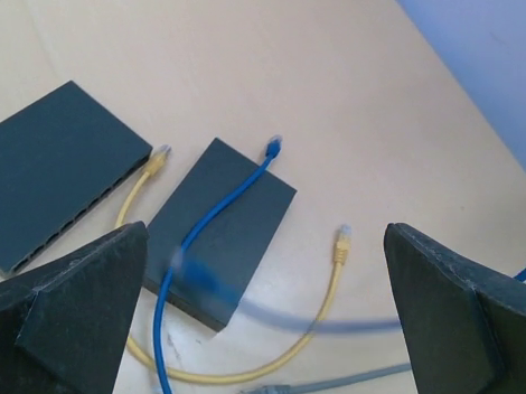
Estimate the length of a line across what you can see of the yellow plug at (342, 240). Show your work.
True size ≈ 4.3 cm
Edge pixels: (340, 264), (345, 225)
Apparent size = √((345 - 340)² + (264 - 225)²) = 39 px
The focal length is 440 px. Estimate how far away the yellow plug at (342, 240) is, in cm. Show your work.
Distance = focal length · true size / apparent size = 440 · 4.3 / 39 = 48.5 cm
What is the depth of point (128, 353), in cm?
33.1
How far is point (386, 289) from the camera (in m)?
0.46
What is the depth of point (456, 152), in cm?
63.5
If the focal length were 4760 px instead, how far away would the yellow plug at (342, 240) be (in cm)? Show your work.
Distance = focal length · true size / apparent size = 4760 · 4.3 / 39 = 524.8 cm
